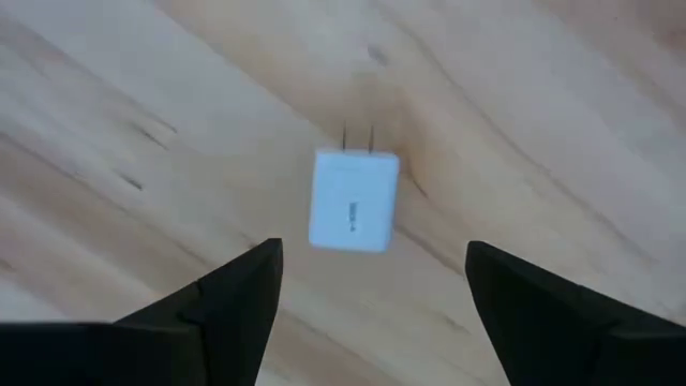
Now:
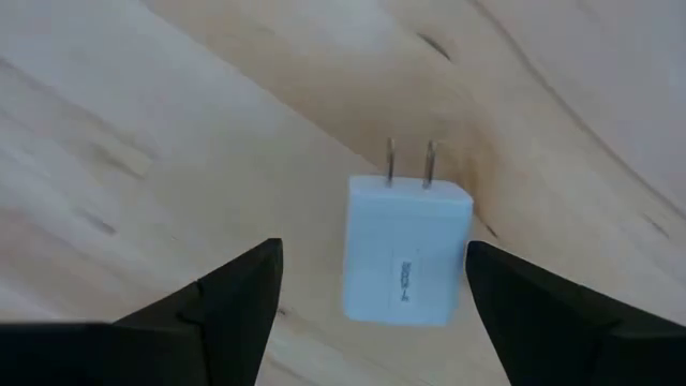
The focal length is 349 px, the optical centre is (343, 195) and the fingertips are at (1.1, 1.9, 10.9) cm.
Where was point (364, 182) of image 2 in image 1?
[326, 149]
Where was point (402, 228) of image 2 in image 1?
[350, 179]
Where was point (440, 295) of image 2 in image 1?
[378, 227]
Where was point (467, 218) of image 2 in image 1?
[396, 173]
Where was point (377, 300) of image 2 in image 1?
[334, 231]
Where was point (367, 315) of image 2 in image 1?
[326, 242]
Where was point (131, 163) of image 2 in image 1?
[157, 136]
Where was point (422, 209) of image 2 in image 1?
[366, 168]
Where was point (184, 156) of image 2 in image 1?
[198, 132]
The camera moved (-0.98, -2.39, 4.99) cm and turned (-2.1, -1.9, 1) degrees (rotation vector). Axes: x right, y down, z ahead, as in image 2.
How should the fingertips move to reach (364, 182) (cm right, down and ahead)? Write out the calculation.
Match in image 1: (326, 149)
Lens distortion: small
With the camera's turn undone = (326, 149) rotated by (2.1, 1.9, -1) degrees = (337, 136)
Parallax in y = 136 - 182 = -46 px
Pixels from centre = 136 - 195 = -59 px
Depth = (focal length × move down - pixels from centre × move ahead) / parallax = (349 × (-2.39) - (-59) × 4.99) / (-46) = (-834.11 - (-294.41)) / (-46) = -539.7 / (-46) = 11.7 cm
Right of the camera = (x - centre x) × depth / focal length = (364 - 343) × 11.7 / 349 = 0.7 cm
Down from the camera = (y - centre y) × depth / focal length = (182 - 195) × 11.7 / 349 = -0.4 cm
From the fingertips = (right, down, depth) - fingertips = (0.7, -0.4, 11.7) - (1.1, 1.9, 10.9) = (-0.4, -2.3, 0.8) cm
Would the fingertips close on that exact spot? no
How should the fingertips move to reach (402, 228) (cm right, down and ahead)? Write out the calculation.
Match in image 1: (350, 179)
Lens distortion: small
With the camera's turn undone = (350, 179) rotated by (2.1, 1.9, -1) degrees = (361, 166)
Parallax in y = 166 - 228 = -62 px
Pixels from centre = 166 - 195 = -29 px
Depth = (focal length × move down - pixels from centre × move ahead) / parallax = (349 × (-2.39) - (-29) × 4.99) / (-62) = (-834.11 - (-144.71)) / (-62) = -689.4 / (-62) = 11.1 cm
Right of the camera = (x - centre x) × depth / focal length = (402 - 343) × 11.1 / 349 = 1.9 cm
Down from the camera = (y - centre y) × depth / focal length = (228 - 195) × 11.1 / 349 = 1.0 cm
From the fingertips = (right, down, depth) - fingertips = (1.9, 1.0, 11.1) - (1.1, 1.9, 10.9) = (0.8, -0.9, 0.2) cm
Would the fingertips close on that exact spot? yes
